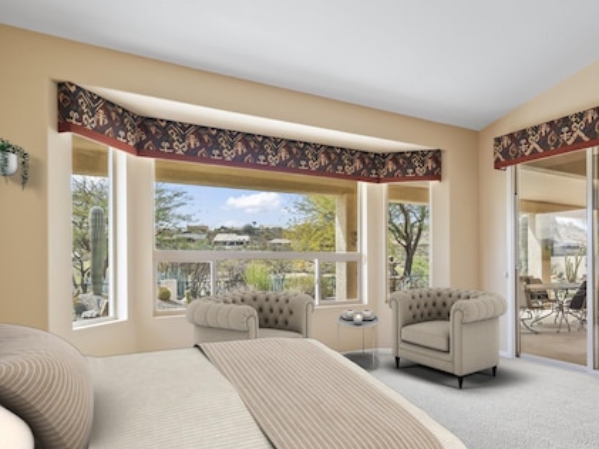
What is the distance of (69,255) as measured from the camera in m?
3.56

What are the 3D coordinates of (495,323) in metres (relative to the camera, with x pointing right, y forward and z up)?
(1.92, 3.76, -0.96)

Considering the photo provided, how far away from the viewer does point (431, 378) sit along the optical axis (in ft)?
12.4

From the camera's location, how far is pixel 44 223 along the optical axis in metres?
3.34

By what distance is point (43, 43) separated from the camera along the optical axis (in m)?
3.47

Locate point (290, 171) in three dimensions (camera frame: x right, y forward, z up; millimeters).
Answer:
(-73, 4935, 613)

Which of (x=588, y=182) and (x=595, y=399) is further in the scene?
(x=588, y=182)

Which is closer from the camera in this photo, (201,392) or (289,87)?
(201,392)

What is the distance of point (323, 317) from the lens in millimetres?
4942

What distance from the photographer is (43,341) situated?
57.4 inches

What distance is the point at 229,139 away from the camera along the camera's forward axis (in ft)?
15.4

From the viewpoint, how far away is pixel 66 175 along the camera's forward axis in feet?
11.8

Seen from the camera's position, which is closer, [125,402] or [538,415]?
[125,402]

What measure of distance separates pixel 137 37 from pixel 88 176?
4.32ft

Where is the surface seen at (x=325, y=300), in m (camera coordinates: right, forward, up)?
(0.34, 5.15, -0.97)

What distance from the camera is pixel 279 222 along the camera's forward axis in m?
5.09

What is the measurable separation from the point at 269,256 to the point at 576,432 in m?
3.45

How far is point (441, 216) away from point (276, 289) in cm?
227

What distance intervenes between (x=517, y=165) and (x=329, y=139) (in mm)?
2268

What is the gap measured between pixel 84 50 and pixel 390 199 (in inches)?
141

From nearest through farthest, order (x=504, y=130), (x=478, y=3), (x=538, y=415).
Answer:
(x=538, y=415), (x=478, y=3), (x=504, y=130)

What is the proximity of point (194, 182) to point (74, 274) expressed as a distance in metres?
1.57

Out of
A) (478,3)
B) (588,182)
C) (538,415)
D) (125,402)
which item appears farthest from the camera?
(588,182)
